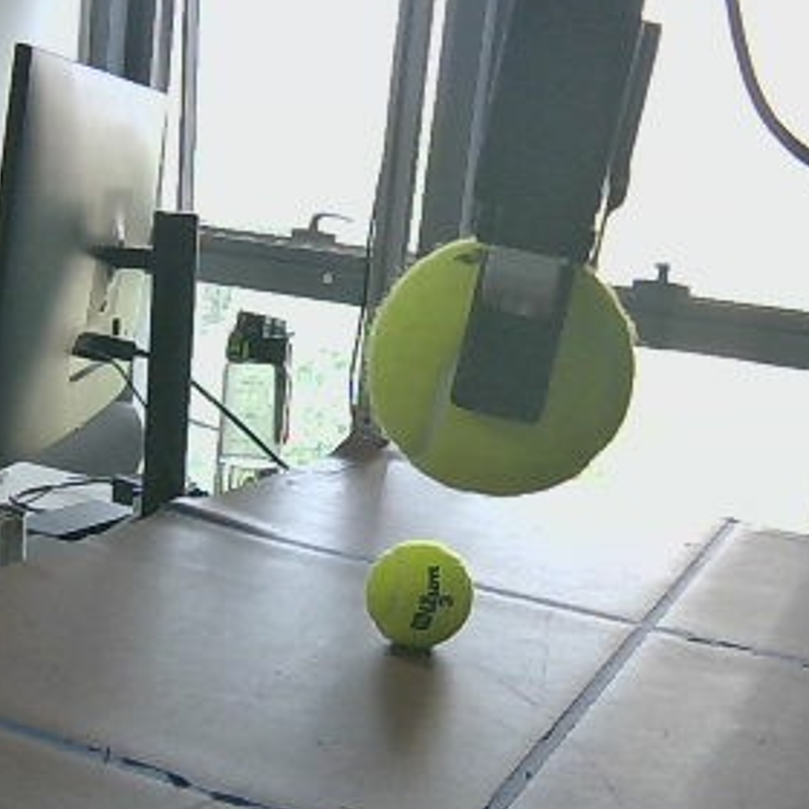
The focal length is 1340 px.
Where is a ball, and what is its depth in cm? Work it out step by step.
Pixel: (417, 590)
Edge pixels: (390, 549), (449, 638)
Size in pixels = √((449 - 390)² + (638 - 549)²) = 107 px
Real size ≈ 6.6 cm
Distance from the camera = focal length · real size / size in pixels = 1340 · 6.6 / 107 = 82.7 cm
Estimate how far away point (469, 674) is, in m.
0.815
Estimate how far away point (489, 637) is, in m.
0.891
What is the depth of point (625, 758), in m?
0.718
